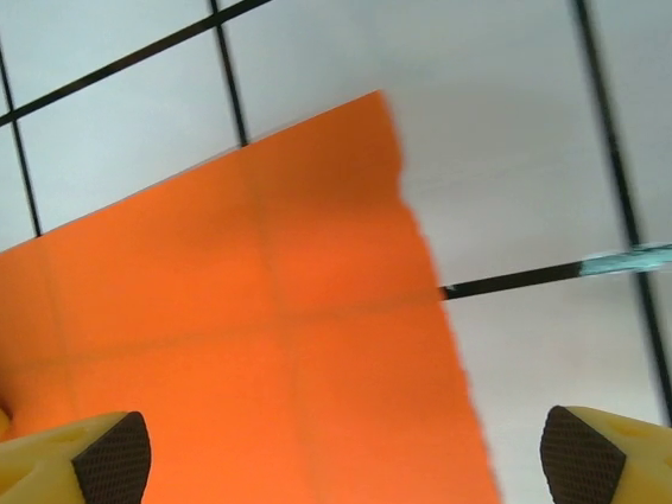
- the surface at (x=55, y=263) z distance from camera: 7.2 inches
- the surface at (x=329, y=376) distance from viewpoint: 5.7 inches
- nearer the camera, the surface at (x=494, y=78) or the surface at (x=560, y=452): The surface at (x=560, y=452)
- point-to-point distance the surface at (x=391, y=318)–the surface at (x=55, y=263): 5.4 inches
- distance camera to the surface at (x=192, y=144): 6.2 inches
- lens-to-surface at (x=391, y=318) distance: 5.4 inches
